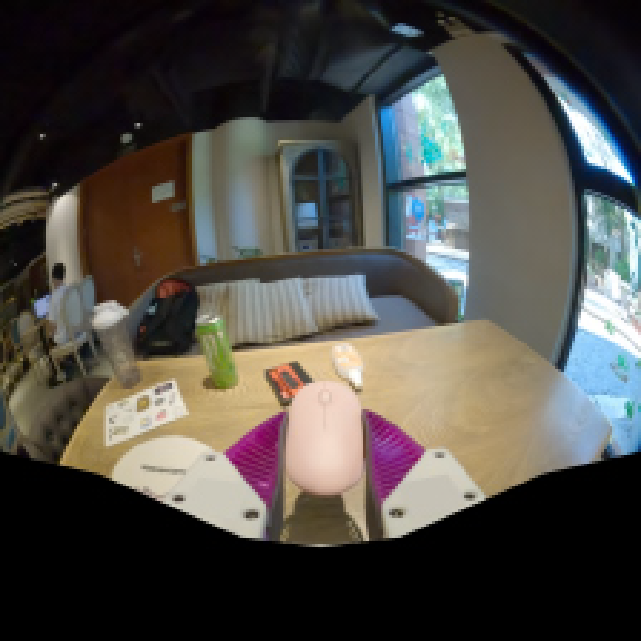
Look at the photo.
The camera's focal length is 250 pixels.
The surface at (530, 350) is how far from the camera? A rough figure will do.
About 50 centimetres.

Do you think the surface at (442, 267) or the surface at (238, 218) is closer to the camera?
The surface at (442, 267).

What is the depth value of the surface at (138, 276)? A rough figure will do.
About 244 centimetres.

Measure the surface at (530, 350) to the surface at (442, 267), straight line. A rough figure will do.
About 138 centimetres.

